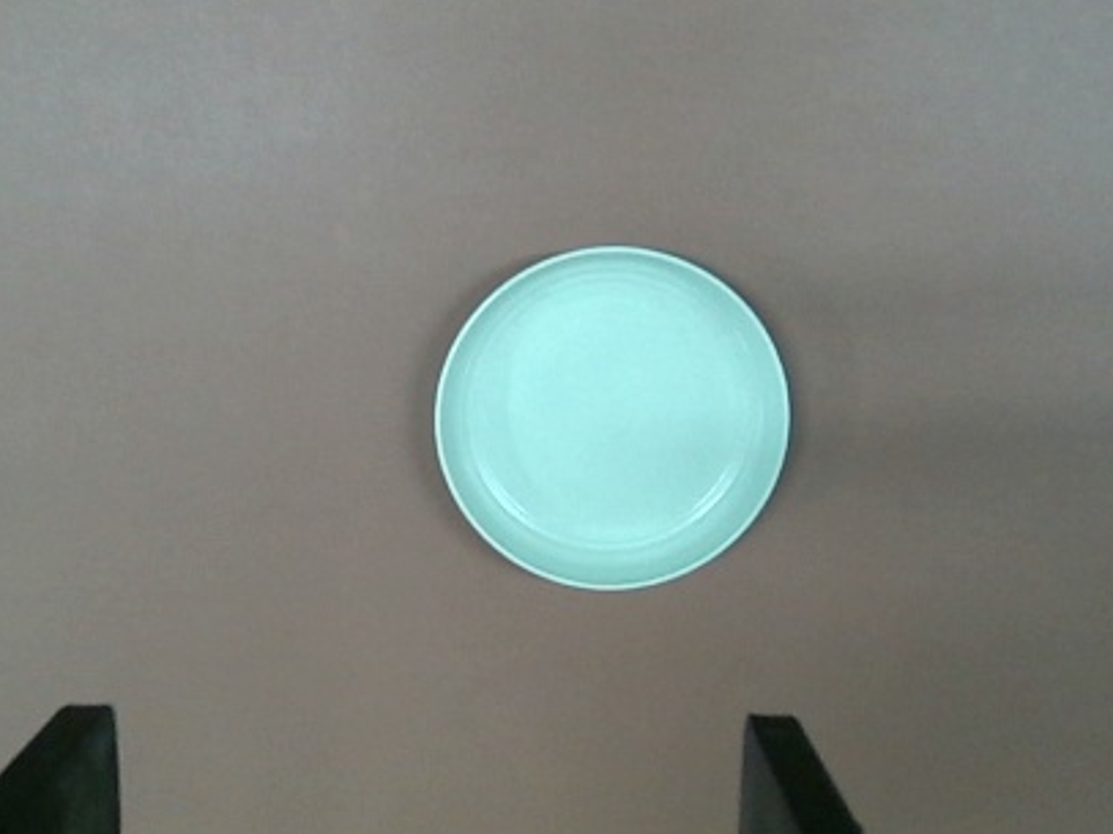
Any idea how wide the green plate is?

19.7 cm

